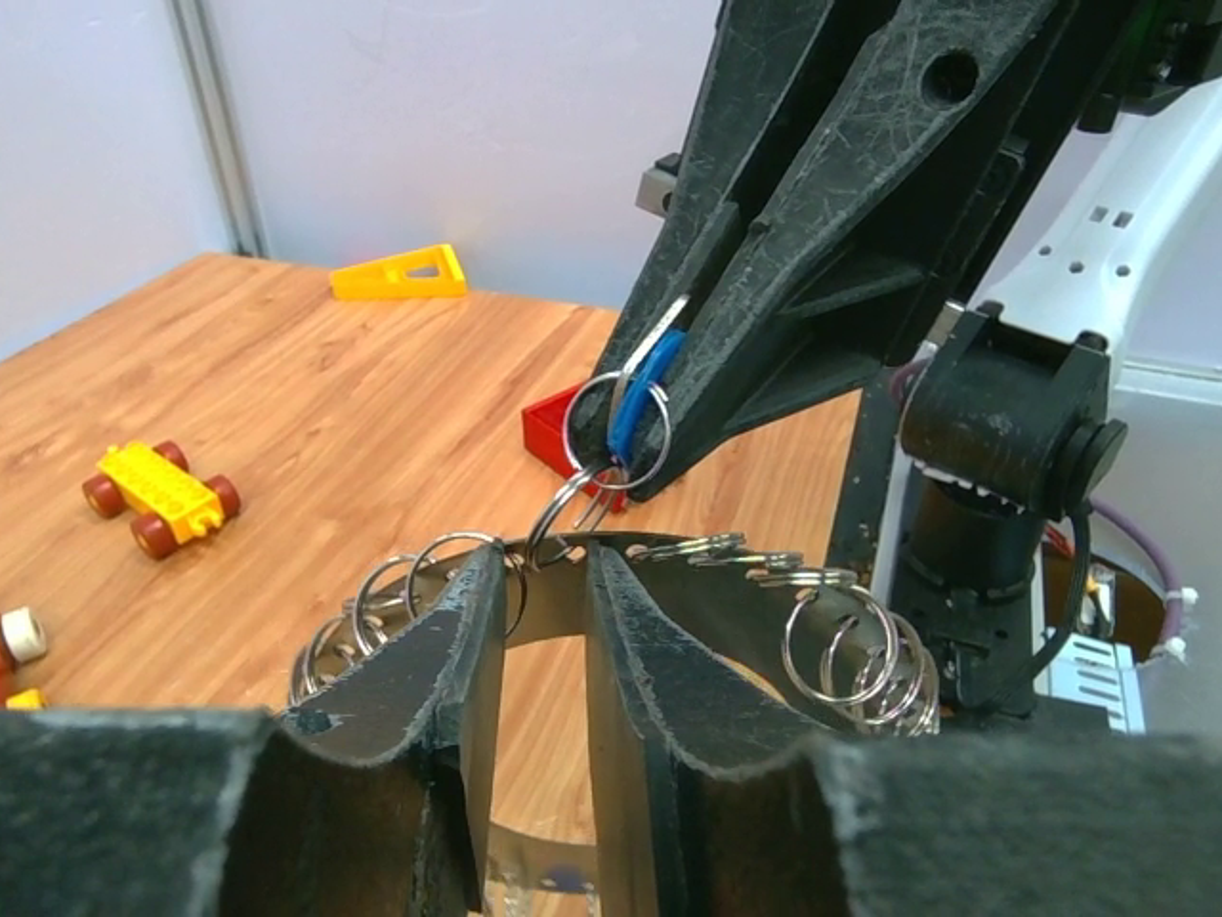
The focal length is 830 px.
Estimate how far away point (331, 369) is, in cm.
68.3
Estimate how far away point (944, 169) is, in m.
0.146
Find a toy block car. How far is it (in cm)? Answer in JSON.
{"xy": [184, 507], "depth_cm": 49.4}
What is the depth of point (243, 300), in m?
0.797
